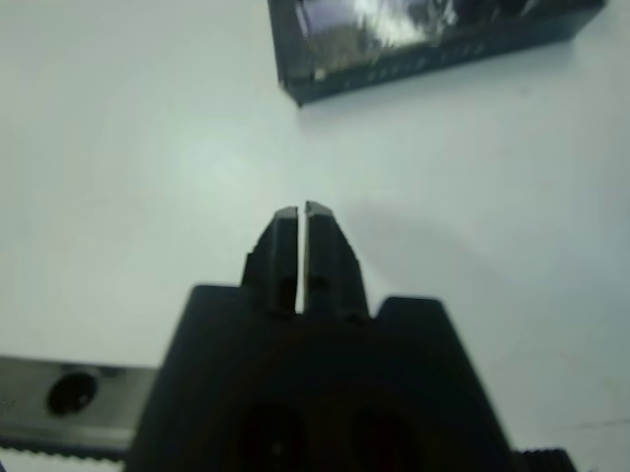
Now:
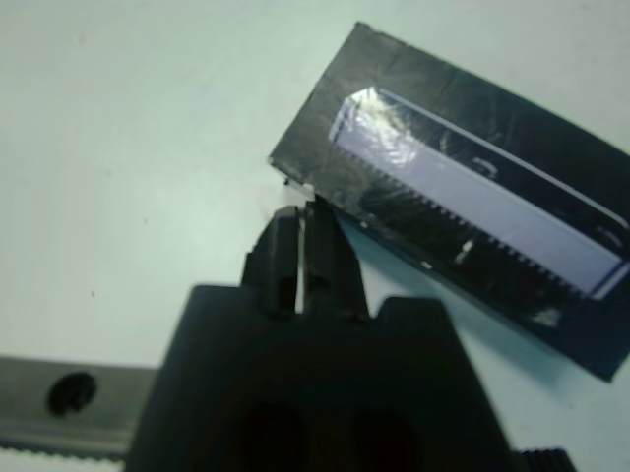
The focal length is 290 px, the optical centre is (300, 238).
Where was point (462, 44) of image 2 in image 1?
out of view
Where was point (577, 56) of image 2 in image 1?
out of view
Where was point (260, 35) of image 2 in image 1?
out of view
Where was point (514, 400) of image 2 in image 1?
[543, 100]
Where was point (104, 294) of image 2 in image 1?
[185, 104]
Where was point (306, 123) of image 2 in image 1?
out of view
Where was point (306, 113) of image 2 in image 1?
out of view
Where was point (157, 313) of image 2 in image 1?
[230, 107]
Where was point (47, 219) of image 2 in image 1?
[127, 55]
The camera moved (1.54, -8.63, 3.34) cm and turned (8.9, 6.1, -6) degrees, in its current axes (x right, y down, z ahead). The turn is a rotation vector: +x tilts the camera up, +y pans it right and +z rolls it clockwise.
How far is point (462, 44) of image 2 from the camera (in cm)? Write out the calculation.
Same point in image 1: out of view, so can't triangulate
Depth ≈ 11.2 cm
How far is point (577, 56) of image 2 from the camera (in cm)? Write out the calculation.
Same point in image 1: out of view, so can't triangulate
Depth ≈ 10.4 cm
